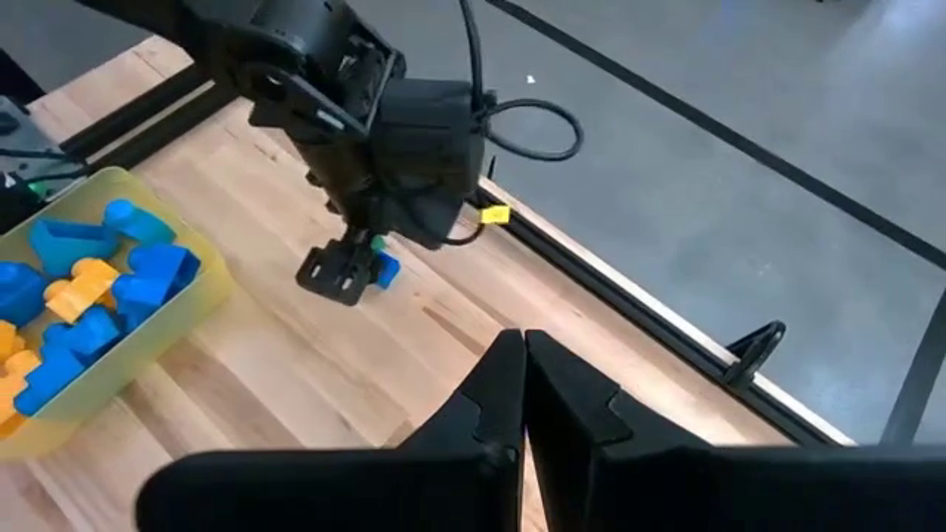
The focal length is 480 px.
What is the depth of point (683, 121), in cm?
190.9
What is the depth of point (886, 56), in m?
2.142
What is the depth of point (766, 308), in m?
1.544
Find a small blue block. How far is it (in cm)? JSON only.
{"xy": [64, 241], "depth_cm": 48.9}
